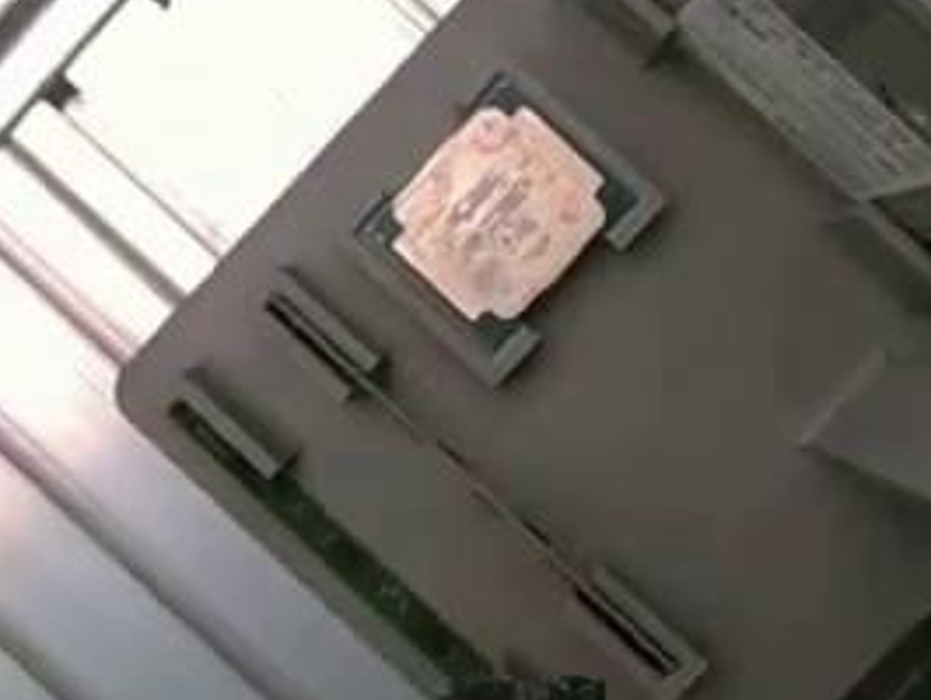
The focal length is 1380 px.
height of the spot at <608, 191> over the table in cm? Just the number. 1.8
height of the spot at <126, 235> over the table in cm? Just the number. 0.0
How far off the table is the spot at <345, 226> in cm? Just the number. 1.7
